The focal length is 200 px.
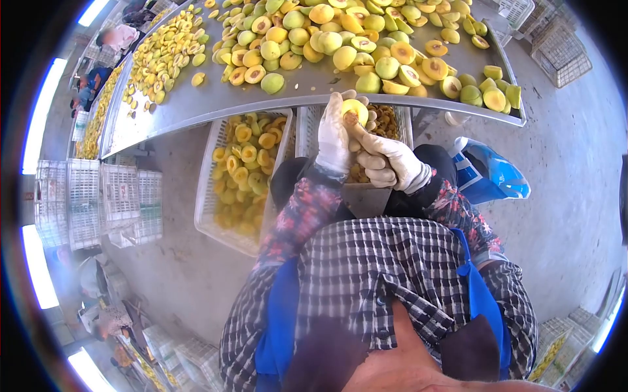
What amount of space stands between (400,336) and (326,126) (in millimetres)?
305

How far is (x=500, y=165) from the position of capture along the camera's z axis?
0.529m

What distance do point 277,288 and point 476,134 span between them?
95.0 cm

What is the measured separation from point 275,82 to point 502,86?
1.936ft

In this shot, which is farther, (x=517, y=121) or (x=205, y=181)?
(x=205, y=181)

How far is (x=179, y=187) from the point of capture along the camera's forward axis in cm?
102.6

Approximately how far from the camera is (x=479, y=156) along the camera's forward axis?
53.2 cm

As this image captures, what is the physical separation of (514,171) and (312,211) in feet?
2.199

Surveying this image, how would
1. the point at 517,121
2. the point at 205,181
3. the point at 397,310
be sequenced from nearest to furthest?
the point at 397,310 → the point at 517,121 → the point at 205,181

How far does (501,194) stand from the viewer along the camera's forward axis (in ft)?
1.479

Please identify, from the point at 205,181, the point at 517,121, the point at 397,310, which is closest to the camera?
the point at 397,310

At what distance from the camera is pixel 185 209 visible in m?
1.040

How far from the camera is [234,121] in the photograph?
68.4 centimetres

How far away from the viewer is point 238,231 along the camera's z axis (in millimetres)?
749

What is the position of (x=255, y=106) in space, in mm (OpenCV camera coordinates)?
(-183, -225, 419)

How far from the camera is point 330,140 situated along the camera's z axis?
0.309m

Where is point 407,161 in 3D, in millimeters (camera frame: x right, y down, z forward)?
(125, -63, 309)

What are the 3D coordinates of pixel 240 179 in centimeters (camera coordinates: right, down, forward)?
(-32.2, -7.2, 65.8)

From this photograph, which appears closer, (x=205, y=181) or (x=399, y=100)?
(x=399, y=100)

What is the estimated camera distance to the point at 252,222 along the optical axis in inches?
28.66

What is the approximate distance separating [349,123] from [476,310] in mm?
328

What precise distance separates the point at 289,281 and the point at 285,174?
28.9 centimetres
